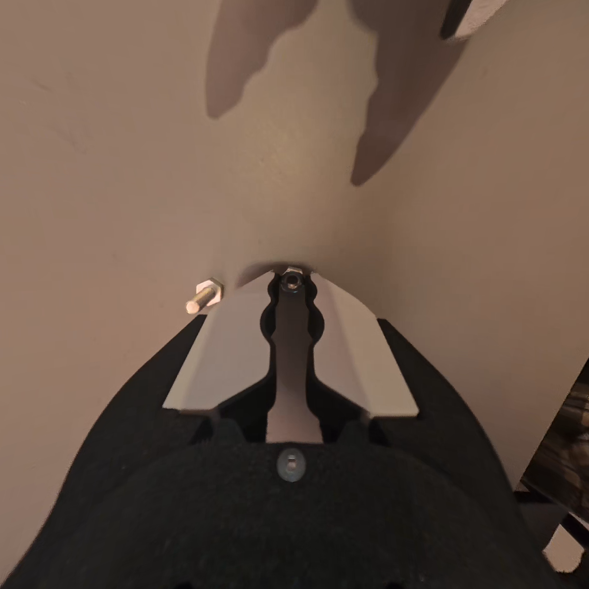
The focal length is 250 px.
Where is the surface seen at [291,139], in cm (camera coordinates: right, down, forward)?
(-0.2, -8.1, 12.9)

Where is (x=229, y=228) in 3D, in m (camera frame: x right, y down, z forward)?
(-0.036, -0.037, 0.138)

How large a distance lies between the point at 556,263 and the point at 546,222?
29 mm

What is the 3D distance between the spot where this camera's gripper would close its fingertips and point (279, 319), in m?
0.03

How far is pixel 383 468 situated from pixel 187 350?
0.204ft

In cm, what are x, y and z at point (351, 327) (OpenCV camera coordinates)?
(2.1, 1.2, 9.0)

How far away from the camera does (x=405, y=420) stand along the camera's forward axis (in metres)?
0.06

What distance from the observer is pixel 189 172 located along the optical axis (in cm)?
13.0

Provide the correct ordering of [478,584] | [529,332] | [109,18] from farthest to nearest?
[529,332], [109,18], [478,584]

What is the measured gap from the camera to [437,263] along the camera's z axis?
15.2cm

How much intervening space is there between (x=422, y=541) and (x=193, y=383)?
5.9 centimetres

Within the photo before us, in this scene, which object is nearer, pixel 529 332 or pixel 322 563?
pixel 322 563

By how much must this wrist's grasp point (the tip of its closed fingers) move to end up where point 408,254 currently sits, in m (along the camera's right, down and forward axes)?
(0.069, -0.015, 0.006)

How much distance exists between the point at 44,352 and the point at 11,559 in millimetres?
182

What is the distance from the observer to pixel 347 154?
0.435 feet

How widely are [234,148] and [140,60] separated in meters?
0.05

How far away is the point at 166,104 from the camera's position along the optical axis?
0.397 feet

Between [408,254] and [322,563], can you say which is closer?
[322,563]

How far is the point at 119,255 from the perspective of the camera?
13.8 centimetres

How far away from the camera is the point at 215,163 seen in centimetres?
12.9

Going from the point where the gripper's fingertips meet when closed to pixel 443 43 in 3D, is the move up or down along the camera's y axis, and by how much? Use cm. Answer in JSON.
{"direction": "up", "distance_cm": 11.5}

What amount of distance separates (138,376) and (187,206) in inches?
3.79

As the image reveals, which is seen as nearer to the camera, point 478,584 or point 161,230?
point 478,584

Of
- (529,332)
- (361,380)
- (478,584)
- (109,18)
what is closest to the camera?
(478,584)

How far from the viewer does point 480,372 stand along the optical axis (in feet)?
0.57

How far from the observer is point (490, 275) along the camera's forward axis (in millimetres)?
157

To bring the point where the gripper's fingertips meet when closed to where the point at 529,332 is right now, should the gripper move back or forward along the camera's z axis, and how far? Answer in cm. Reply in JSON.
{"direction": "forward", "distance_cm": 2.5}
